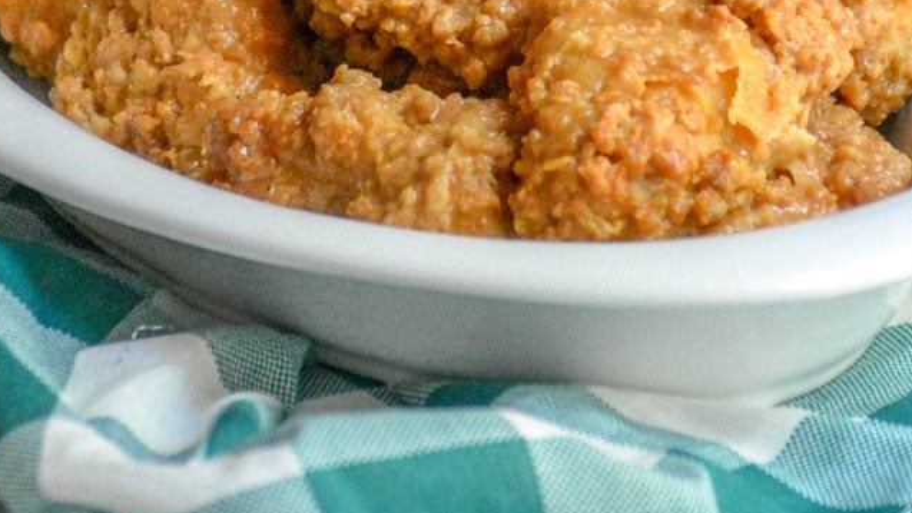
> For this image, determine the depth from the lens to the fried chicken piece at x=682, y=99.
42.0 centimeters
